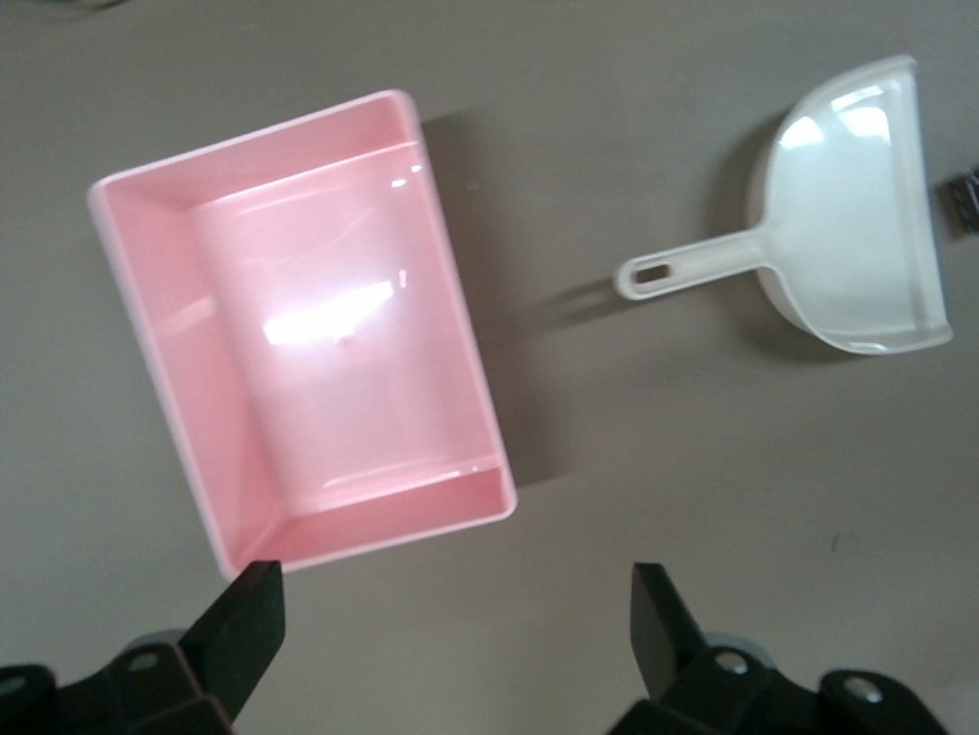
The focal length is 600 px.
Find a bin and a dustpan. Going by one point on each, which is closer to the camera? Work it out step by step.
Bin: pixel (153, 322), depth ≈ 45.3 cm
Dustpan: pixel (857, 215), depth ≈ 50.8 cm
Comparison: 45.3 < 50.8
Closer: bin
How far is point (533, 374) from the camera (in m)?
0.54
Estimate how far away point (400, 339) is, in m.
0.54
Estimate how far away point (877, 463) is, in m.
0.54
